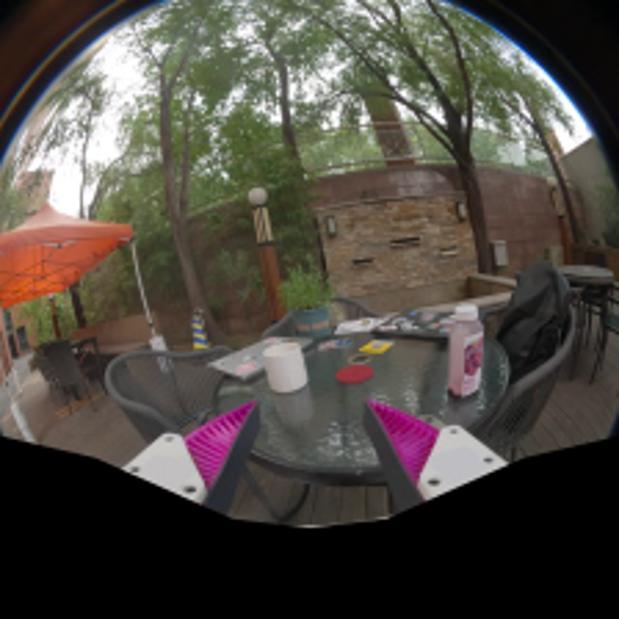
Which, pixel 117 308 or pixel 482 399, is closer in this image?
pixel 482 399

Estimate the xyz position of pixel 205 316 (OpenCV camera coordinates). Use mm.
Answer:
(-1582, 127, 3401)

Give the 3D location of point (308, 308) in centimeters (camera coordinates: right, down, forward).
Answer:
(-1.0, 0.1, 86.7)

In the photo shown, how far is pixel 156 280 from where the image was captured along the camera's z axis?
327.3 cm

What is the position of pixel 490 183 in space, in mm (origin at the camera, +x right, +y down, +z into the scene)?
(3235, -2238, 2940)

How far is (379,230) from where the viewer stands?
3340 mm

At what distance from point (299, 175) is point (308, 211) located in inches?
20.78

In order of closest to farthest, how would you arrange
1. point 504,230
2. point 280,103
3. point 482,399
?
point 482,399 < point 280,103 < point 504,230

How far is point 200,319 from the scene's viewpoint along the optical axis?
131.25 inches

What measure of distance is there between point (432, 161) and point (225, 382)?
4.215 m

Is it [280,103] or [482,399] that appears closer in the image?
[482,399]

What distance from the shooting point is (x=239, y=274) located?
126.63 inches

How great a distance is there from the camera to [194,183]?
2945mm

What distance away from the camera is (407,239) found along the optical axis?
131.70 inches

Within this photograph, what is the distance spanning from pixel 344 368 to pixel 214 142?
12.378 feet

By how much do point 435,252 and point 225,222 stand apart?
3178mm

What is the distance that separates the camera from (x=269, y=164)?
9.400 feet

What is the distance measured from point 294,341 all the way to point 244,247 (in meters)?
2.669

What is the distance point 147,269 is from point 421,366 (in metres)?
4.044

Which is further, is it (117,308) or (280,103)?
(117,308)

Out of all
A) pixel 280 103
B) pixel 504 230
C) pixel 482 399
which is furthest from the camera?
pixel 504 230

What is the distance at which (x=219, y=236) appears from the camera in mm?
3158

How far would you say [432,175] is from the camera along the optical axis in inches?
122.07
